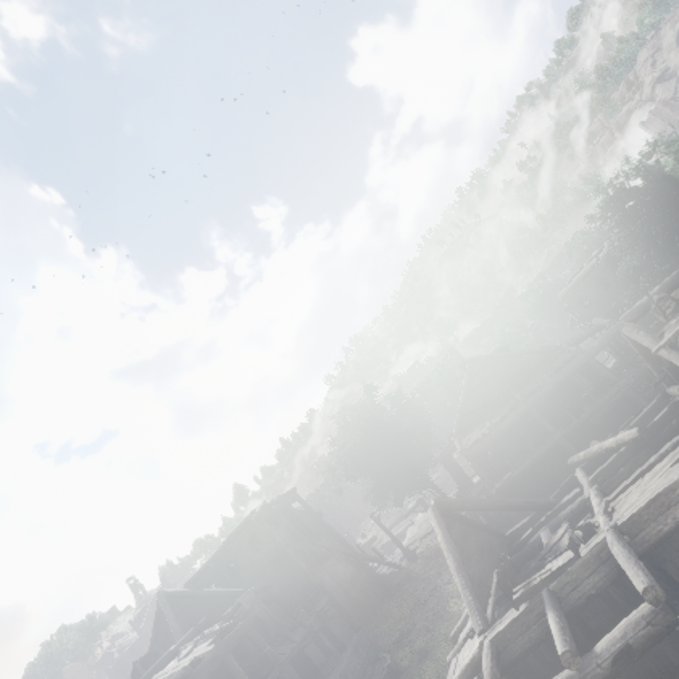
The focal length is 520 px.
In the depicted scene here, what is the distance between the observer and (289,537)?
111 ft

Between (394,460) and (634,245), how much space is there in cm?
2383

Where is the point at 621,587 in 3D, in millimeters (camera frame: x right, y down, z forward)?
(6832, 6079, 13276)

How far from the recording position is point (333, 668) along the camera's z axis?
25857mm

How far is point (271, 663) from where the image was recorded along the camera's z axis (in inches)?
887

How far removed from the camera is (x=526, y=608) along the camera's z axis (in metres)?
14.1

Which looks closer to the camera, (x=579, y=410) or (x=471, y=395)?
(x=579, y=410)

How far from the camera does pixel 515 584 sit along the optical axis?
49.5ft

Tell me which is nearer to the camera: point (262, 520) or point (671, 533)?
point (671, 533)

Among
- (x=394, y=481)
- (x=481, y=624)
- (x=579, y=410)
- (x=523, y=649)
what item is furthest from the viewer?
(x=394, y=481)

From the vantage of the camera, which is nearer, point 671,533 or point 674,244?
point 671,533

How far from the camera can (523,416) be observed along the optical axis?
30.0 metres

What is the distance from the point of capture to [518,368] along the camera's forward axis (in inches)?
1289

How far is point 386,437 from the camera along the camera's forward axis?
43306 millimetres

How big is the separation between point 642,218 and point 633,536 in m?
26.2

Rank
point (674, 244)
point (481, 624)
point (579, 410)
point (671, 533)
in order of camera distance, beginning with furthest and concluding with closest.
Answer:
1. point (674, 244)
2. point (579, 410)
3. point (481, 624)
4. point (671, 533)

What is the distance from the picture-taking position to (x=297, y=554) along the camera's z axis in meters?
32.9

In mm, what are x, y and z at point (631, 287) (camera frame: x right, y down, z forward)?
(18254, -3236, 33944)

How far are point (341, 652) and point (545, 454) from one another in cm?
1585

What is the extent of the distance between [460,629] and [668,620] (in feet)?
31.1

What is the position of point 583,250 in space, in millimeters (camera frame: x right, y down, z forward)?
(36087, -13222, 79886)

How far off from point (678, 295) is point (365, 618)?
25.7 metres

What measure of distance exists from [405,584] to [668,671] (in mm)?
24288
